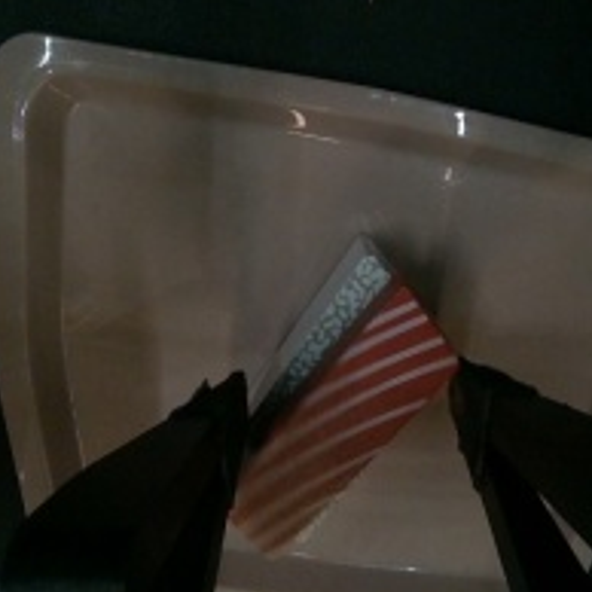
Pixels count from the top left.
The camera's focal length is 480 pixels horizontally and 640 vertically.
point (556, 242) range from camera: 160 mm.
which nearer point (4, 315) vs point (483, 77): Point (483, 77).
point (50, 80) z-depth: 150 mm.
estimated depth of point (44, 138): 156 mm.
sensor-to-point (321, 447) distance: 138 mm.
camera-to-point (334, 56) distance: 149 mm.
